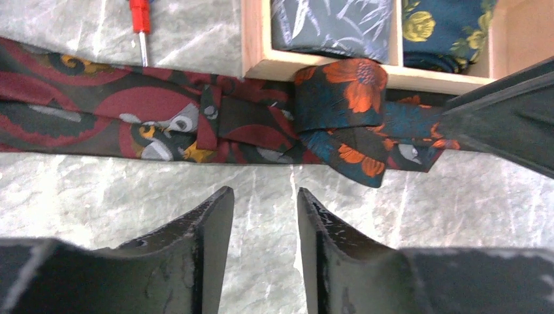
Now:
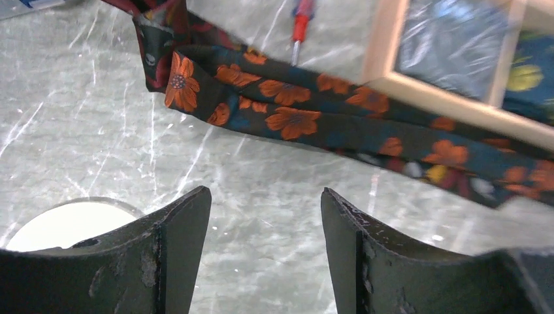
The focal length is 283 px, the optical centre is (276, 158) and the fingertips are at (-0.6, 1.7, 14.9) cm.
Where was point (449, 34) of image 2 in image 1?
out of view
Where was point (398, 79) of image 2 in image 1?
[282, 58]
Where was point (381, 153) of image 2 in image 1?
[291, 146]
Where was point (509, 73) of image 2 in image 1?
[402, 25]
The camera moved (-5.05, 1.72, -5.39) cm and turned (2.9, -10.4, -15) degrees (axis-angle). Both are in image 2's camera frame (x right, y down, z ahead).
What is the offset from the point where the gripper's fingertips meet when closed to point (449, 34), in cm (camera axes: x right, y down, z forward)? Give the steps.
In image 1: out of view, so can't triangulate
Depth by eye ≈ 22.4 cm
Right of the camera ≈ 13.9 cm
Down from the camera ≈ -10.0 cm
Offset = (right, down, depth) - fingertips = (13.9, -10.0, 22.4) - (-0.6, 1.7, 14.9) = (14.5, -11.7, 7.5) cm
Between the fingers? no
